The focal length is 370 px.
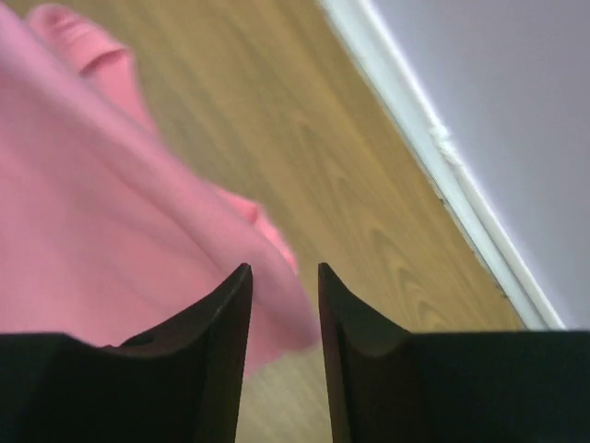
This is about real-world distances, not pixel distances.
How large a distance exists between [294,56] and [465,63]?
0.12 m

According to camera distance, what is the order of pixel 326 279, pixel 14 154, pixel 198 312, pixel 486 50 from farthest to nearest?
pixel 486 50
pixel 14 154
pixel 326 279
pixel 198 312

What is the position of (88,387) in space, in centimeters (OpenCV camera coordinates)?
(-2.1, 1.7, 3.7)

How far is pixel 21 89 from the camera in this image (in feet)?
0.65

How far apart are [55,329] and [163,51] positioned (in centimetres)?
18.5

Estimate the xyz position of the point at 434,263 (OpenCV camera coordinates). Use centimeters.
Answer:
(10.6, 3.0, 27.9)

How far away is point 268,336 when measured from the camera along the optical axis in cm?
23.3

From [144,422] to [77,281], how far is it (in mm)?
183

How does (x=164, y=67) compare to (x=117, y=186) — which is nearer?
(x=117, y=186)

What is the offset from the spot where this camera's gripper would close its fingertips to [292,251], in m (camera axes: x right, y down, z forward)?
(0.002, -0.001, 0.101)

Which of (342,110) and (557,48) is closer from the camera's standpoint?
(557,48)

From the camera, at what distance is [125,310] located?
207 millimetres

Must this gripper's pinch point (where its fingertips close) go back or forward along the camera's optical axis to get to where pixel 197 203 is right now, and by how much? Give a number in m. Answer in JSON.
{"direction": "forward", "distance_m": 0.066}

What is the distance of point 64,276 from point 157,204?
0.208ft

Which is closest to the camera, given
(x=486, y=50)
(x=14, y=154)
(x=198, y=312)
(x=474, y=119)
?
(x=198, y=312)

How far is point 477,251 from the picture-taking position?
0.29 meters

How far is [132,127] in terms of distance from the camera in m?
0.21

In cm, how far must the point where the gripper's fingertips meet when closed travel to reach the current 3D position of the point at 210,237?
8.1

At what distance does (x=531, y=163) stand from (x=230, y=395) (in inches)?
10.20

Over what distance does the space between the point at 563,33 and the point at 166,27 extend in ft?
0.79

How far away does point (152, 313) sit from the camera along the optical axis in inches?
8.28

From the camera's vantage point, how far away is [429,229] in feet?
0.92

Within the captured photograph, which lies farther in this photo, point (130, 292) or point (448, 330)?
point (448, 330)

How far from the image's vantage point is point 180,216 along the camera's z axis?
213 mm

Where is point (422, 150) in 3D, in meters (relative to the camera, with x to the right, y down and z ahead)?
(0.101, -0.059, 0.291)

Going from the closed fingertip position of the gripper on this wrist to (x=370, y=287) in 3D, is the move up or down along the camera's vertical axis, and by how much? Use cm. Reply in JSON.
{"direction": "down", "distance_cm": 2.6}

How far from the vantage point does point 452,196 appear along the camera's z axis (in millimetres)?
294
